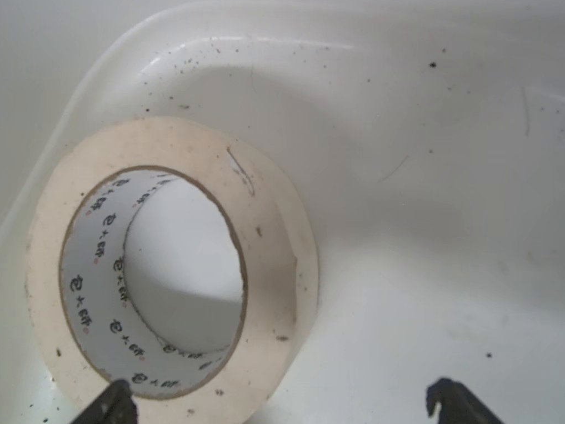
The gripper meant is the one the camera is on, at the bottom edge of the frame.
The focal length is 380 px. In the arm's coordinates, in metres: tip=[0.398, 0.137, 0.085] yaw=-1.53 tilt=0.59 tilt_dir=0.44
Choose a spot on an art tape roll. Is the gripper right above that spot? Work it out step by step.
Art tape roll: pixel (198, 392)
Where the gripper would land: (327, 332)
Gap right in the image ~ -0.040 m
Gap up in the image ~ -0.012 m
Image right, in the arm's axes = (cos(yaw), sin(yaw)) = (cos(-1.53), sin(-1.53)) = (0.041, -0.999)
Image up, in the arm's axes = (-sin(yaw), cos(yaw)) = (0.999, 0.041)
Move = gap right * image right + gap up * image up = -0.040 * (0.041, -0.999) + (-0.012) * (0.999, 0.041) = (-0.014, 0.039) m
New position = tip + move = (0.398, 0.137) + (-0.014, 0.039) = (0.384, 0.176) m
Length of the move = sqrt((-0.014)**2 + 0.039**2) = 0.041 m
Lined up (within 0.02 m)? 0.041 >= 0.02, so no
